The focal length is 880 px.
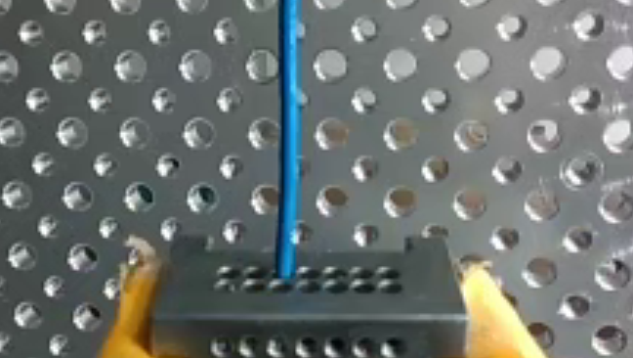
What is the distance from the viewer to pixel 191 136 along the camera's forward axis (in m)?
0.265

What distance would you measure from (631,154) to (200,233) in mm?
127

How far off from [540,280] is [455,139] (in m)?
0.049

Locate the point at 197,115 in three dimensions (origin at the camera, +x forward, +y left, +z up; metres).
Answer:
(0.261, 0.035, 0.019)

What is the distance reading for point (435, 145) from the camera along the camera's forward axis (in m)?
0.254

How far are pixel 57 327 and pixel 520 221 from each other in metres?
0.150

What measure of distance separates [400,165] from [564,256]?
54mm

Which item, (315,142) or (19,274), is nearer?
(315,142)

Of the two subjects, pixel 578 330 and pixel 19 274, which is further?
pixel 19 274

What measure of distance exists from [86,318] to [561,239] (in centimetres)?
15.0

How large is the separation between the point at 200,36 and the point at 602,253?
131 millimetres

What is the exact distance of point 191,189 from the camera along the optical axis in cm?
26.7

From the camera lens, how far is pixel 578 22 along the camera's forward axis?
0.791 feet

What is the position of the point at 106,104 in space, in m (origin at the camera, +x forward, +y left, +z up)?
(0.267, 0.064, 0.023)

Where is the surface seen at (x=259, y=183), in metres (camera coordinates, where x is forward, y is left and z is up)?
(0.264, 0.017, -0.001)

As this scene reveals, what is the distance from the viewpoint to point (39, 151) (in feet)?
0.888

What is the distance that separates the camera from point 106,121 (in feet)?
0.871

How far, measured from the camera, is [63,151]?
0.884ft

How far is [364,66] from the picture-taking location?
0.251 m

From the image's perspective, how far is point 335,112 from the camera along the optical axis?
256mm

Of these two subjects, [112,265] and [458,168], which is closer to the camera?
[458,168]
